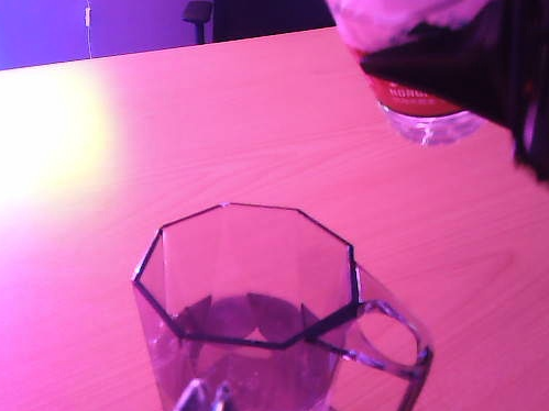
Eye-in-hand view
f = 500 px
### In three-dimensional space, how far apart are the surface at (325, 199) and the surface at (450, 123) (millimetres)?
Approx. 150 mm

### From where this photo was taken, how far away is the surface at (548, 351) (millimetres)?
Approx. 288 mm

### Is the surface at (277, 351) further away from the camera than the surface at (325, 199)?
No

